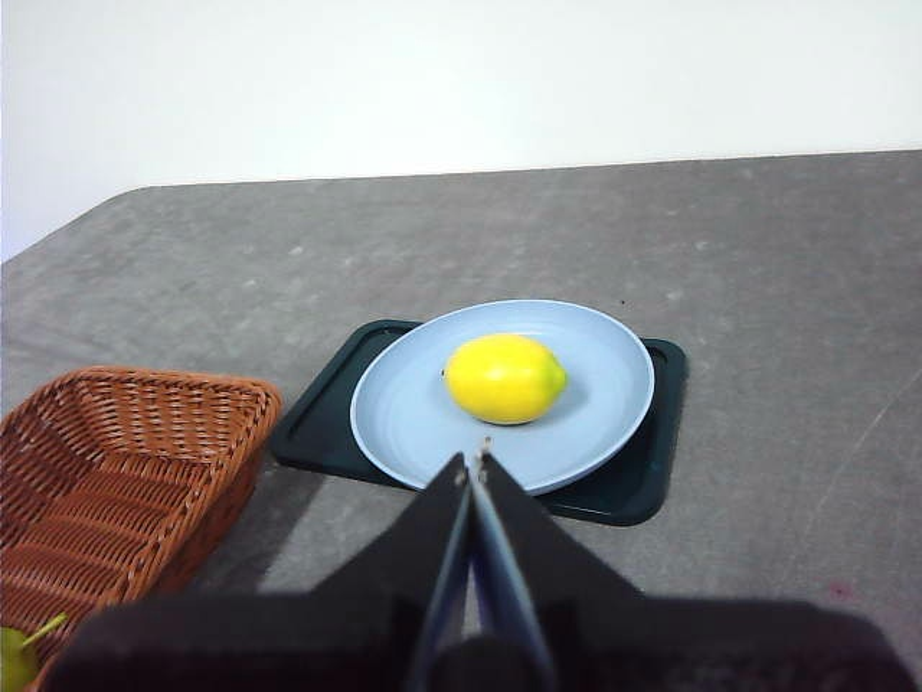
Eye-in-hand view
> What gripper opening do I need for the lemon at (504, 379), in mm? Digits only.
66
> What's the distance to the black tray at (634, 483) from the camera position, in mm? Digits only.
368
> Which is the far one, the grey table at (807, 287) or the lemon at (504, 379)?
grey table
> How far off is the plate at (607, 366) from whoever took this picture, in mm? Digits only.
440
